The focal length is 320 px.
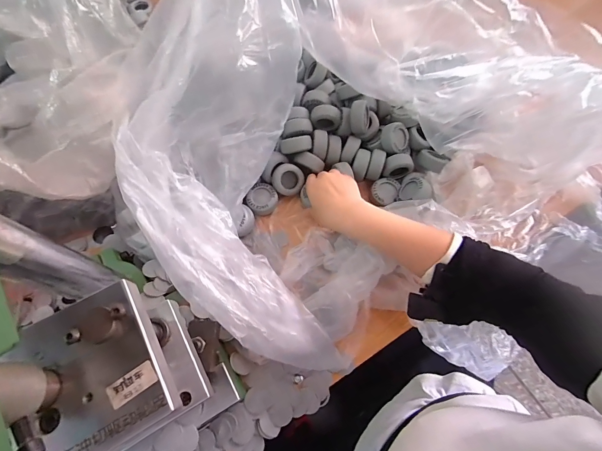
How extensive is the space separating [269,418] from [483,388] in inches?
11.84

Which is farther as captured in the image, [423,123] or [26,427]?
[423,123]

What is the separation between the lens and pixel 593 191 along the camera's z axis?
1.589ft

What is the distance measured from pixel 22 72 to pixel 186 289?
0.36 m

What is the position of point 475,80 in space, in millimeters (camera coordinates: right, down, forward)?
(252, -210, 460)

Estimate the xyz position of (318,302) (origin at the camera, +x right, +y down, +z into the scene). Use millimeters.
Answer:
(23, 100, 412)

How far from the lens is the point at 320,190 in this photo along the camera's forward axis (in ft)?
1.42

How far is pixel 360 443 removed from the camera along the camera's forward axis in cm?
45.3

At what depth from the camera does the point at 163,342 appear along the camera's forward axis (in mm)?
298

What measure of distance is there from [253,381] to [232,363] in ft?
0.12

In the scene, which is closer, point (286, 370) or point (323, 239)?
point (286, 370)

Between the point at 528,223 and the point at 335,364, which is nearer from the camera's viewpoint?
the point at 335,364

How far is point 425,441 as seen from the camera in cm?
25.2

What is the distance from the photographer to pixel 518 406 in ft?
1.26

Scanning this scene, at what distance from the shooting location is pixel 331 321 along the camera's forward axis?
1.368 feet

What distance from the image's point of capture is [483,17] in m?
0.44

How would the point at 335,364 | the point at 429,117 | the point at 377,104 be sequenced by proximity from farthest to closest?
the point at 377,104 > the point at 429,117 > the point at 335,364

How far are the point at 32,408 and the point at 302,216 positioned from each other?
39.2 centimetres

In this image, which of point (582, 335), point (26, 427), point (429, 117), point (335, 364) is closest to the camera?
point (26, 427)

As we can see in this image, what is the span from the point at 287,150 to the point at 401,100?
0.19 m

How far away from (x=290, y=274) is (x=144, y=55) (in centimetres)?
32.2

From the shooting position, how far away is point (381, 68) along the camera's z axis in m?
0.43

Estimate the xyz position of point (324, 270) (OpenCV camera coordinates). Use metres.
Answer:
(0.035, 0.066, 0.470)
